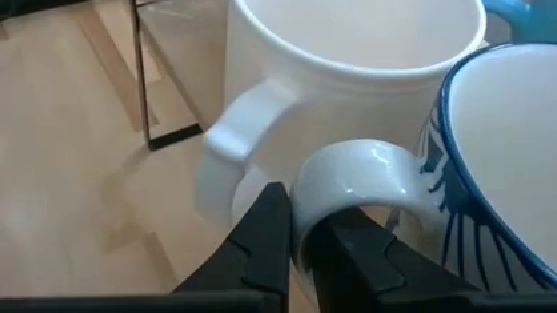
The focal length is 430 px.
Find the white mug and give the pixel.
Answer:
(349,51)

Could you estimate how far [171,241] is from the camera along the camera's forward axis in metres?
0.328

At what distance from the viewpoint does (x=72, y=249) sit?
313 mm

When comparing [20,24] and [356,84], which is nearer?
[356,84]

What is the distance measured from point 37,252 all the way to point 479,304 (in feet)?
1.090

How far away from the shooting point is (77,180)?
13.52 inches

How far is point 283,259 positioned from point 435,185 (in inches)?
1.63

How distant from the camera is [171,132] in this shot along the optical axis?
0.382 m

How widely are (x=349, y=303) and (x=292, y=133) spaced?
0.227 ft

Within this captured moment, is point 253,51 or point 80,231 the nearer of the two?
point 253,51

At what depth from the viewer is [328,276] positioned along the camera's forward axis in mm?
87

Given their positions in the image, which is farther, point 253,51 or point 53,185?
point 53,185

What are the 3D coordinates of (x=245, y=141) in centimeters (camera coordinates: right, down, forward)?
(-0.9, -0.4, 12.0)

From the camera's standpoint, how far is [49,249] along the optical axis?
310mm

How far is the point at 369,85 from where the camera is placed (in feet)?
0.393

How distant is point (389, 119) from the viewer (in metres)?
0.131

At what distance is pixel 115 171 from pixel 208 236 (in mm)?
96

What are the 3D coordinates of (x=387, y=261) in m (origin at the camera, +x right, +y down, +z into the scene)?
(0.017, 0.016, 0.070)
